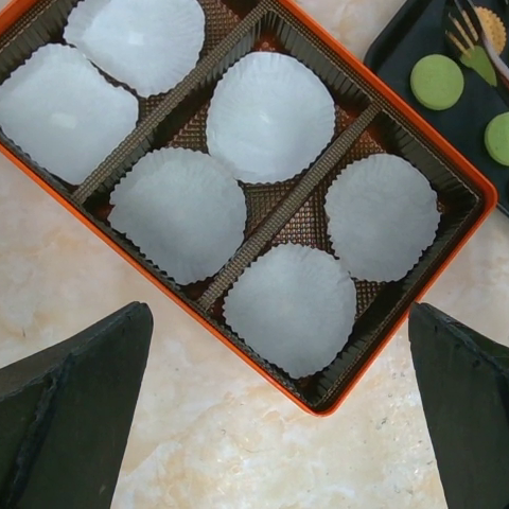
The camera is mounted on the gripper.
Input: Which vertical edge of the frame is not the closest one to the black tray at pixel column 409, row 39, left or right?
Options: right | left
Output: left
Input: Which side of the black tray at pixel column 409, row 39 do I nudge, right or left, so it ends up farther from the middle of the image?
Options: left | right
Output: left
